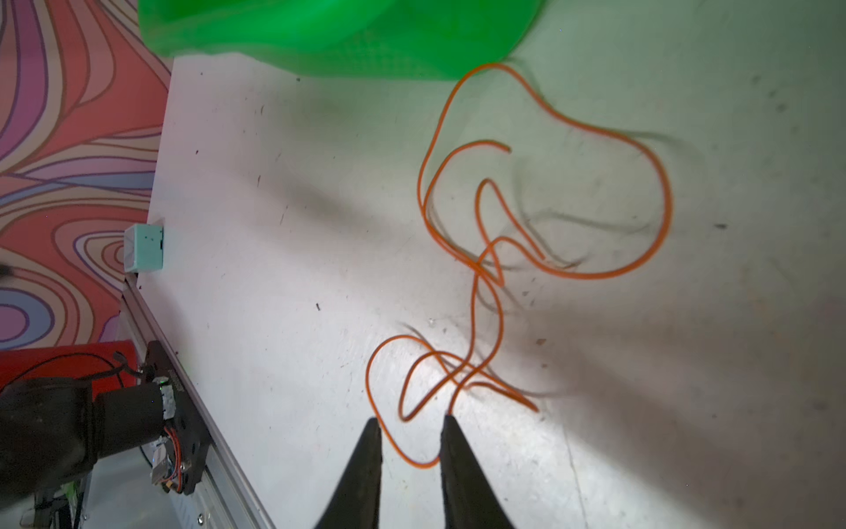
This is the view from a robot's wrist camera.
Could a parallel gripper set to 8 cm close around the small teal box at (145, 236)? yes
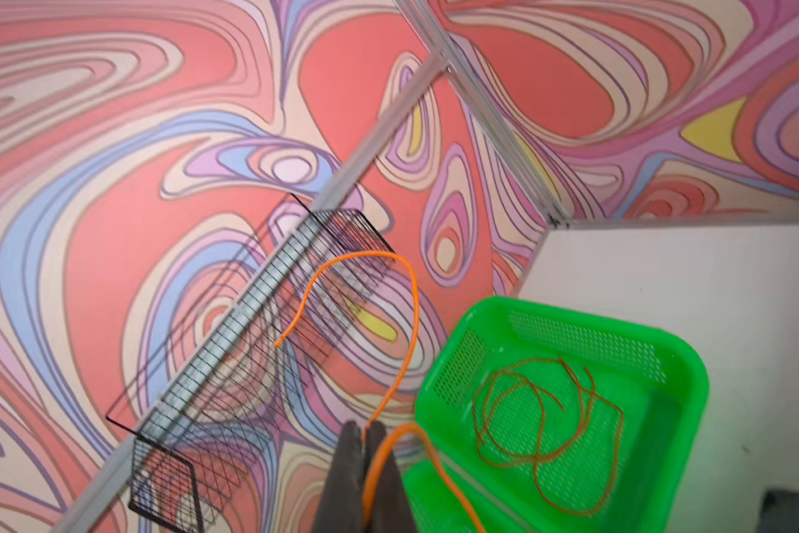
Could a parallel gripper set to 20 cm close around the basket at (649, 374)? no
